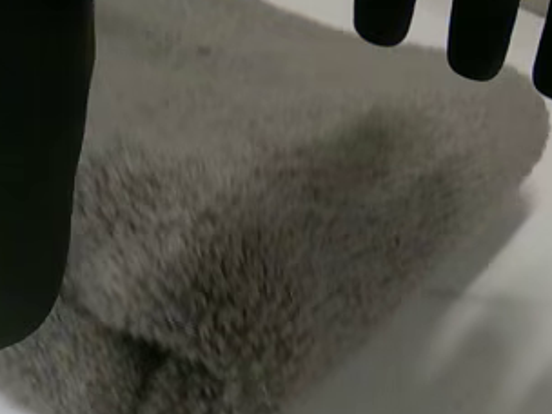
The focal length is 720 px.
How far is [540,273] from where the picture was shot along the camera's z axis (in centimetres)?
30.9

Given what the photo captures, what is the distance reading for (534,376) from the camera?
26.0 centimetres

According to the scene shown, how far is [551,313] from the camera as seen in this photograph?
290 mm

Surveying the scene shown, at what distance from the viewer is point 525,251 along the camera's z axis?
12.53 inches

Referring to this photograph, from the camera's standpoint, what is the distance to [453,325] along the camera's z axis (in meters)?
0.277

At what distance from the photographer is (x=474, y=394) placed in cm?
25.0
